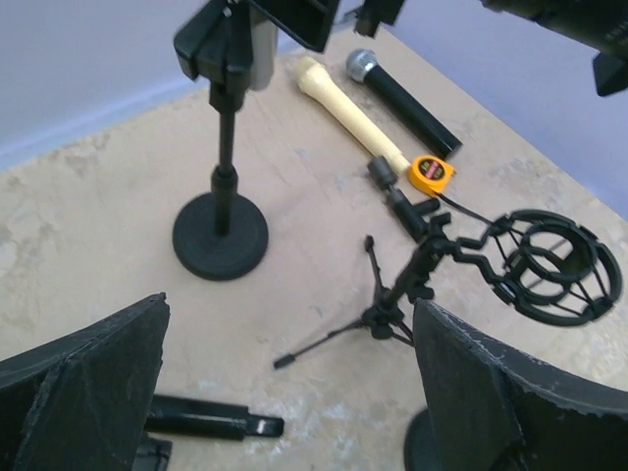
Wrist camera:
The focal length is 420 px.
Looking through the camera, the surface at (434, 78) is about 0.740m away.
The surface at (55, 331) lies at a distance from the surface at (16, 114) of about 0.274m.
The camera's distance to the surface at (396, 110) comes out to 0.651m.
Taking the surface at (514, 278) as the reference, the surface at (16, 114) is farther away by 0.202m.
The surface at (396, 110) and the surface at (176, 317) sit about 0.443m from each other.
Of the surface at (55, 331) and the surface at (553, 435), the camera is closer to the surface at (553, 435).
